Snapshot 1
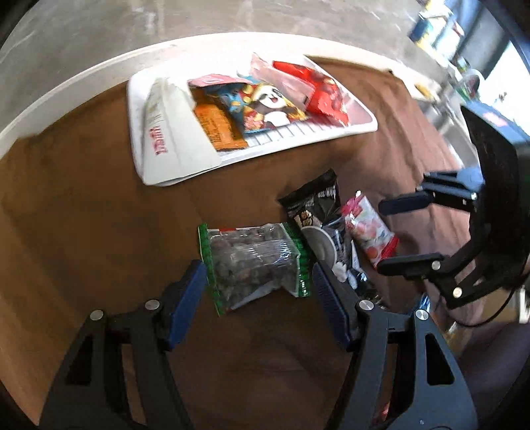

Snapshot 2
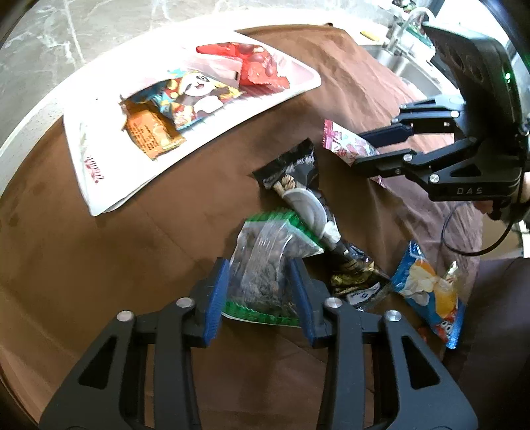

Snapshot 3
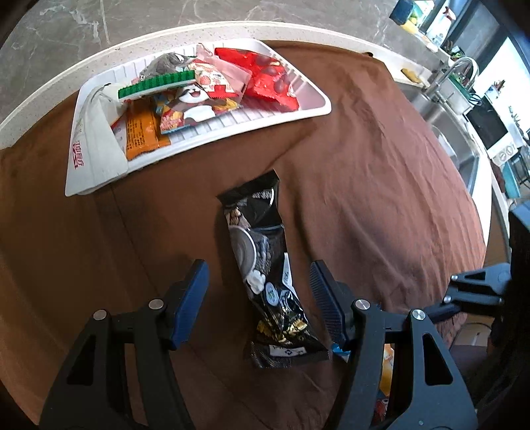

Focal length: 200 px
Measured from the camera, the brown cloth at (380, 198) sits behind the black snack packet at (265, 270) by 100 mm.
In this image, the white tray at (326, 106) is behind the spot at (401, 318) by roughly 182 mm.
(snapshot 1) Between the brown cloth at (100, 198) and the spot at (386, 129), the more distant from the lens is the spot at (386, 129).
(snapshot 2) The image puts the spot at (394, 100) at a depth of 351 mm.
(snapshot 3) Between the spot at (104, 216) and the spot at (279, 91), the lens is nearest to the spot at (104, 216).
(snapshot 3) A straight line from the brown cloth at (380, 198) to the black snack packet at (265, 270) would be 199 mm long.
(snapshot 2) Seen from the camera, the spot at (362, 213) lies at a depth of 195 mm.
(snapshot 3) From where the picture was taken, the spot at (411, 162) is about 297 mm away.
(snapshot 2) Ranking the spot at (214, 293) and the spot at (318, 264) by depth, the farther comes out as the spot at (318, 264).
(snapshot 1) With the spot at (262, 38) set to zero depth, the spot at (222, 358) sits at -132 mm.
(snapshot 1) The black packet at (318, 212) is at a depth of 176 mm.
